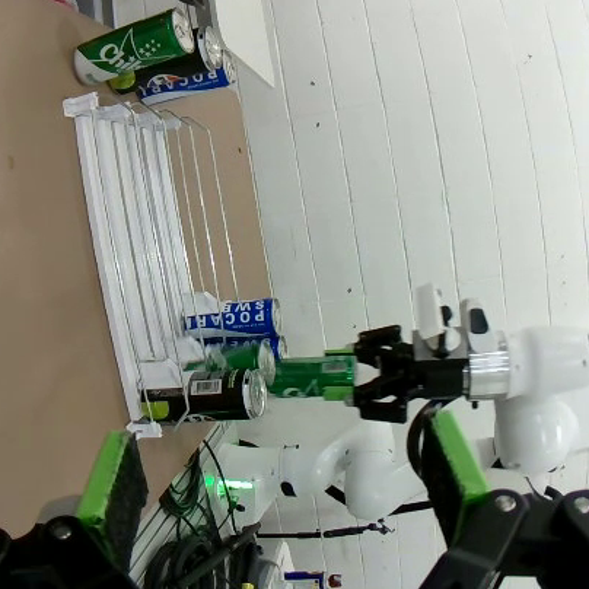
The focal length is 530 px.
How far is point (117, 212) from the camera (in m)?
0.585
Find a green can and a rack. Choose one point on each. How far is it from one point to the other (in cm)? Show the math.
Green can: at (325, 378), depth ≈ 63.2 cm
Rack: at (158, 219), depth ≈ 69.0 cm
Offset across the image ≈ 29.7 cm
Depth offset = 69.0 − 63.2 = 5.8 cm
Total distance = √(offset across the image² + depth offset²) = √(29.7² + 5.8²) = 30.3 cm
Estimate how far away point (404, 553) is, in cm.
222.3
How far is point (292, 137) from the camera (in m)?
2.066
